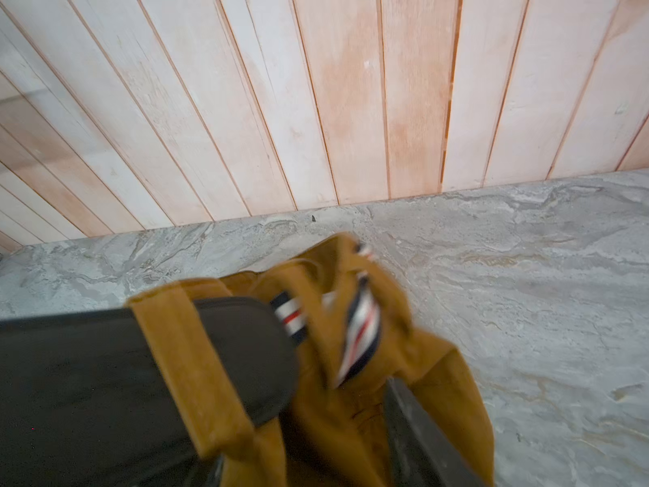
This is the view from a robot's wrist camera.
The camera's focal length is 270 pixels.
Question: What's the range from the camera to the spot at pixel 473,327? I need it in cm. Leave out the unit.
Answer: 25.4

Question: How far does the camera sit from the spot at pixel 503,64? I need it in cm. Leave out the unit.
Answer: 25.0

Question: What's the distance to the spot at pixel 630,328 from the camera position? I need it in cm. Leave out the unit.
Answer: 22.8

Question: At what distance from the camera does the spot at pixel 60,265 appear? I need it in cm. Leave out the unit.
Answer: 48.1

